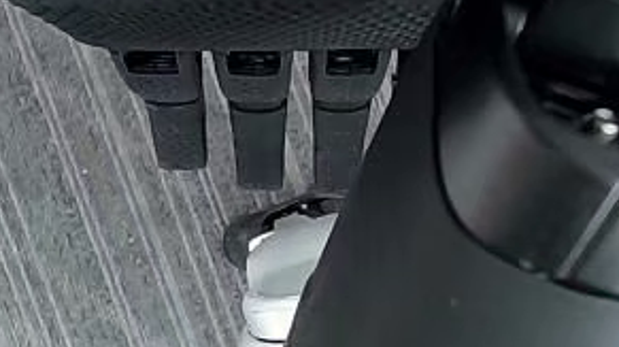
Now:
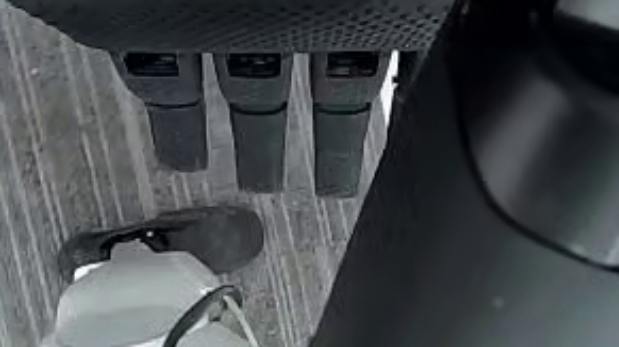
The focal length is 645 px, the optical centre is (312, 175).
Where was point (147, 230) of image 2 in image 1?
[301, 203]
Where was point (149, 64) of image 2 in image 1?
on the gripper
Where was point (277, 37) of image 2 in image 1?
on the gripper
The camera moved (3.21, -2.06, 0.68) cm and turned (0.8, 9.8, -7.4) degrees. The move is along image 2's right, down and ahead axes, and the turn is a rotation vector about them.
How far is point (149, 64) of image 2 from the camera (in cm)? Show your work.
Match in image 1: it moves with the camera, so can't triangulate
Depth by eye ≈ 13.5 cm
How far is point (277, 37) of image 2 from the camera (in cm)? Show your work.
Match in image 1: it moves with the camera, so can't triangulate
Depth by eye ≈ 9.0 cm
